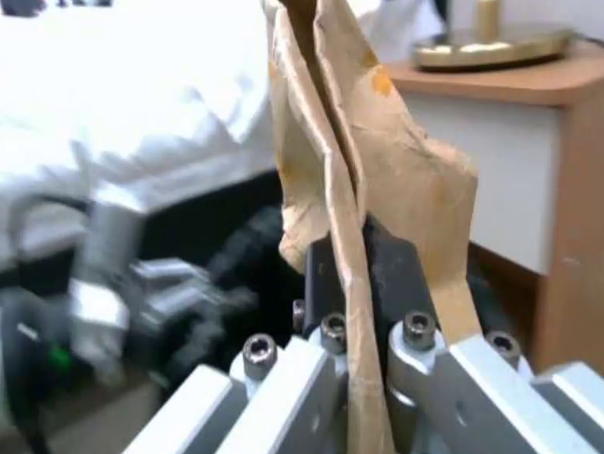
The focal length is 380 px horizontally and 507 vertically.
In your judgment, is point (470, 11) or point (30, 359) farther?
point (470, 11)

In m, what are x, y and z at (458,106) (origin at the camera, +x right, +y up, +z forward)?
(0.201, 0.116, 0.482)

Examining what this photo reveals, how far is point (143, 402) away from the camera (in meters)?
0.810

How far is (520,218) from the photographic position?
44.2 centimetres

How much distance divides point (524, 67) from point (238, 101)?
40.2cm

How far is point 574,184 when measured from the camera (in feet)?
1.343

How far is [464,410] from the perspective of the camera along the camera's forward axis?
74 mm

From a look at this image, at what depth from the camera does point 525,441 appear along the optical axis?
5.9 centimetres

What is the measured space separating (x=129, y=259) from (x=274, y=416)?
0.789 feet

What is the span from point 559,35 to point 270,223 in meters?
0.462

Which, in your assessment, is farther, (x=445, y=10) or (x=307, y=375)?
(x=445, y=10)

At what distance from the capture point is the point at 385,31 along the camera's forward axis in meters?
0.835

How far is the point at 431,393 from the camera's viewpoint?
8.3 cm

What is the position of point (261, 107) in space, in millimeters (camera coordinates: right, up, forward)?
(-60, 135, 581)

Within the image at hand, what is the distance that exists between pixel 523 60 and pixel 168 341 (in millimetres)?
500

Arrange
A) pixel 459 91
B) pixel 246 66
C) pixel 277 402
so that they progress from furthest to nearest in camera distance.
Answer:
1. pixel 246 66
2. pixel 459 91
3. pixel 277 402

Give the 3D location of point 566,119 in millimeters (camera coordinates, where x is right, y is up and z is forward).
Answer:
(273, 83, 380)

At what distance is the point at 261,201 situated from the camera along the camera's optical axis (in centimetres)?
77.7

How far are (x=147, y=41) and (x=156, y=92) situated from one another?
58 millimetres

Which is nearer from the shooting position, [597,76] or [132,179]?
[597,76]

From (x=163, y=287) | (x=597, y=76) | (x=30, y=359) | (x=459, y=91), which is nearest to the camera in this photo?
(x=30, y=359)

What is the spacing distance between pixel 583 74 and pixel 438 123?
0.167m

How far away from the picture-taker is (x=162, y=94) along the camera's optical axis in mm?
591
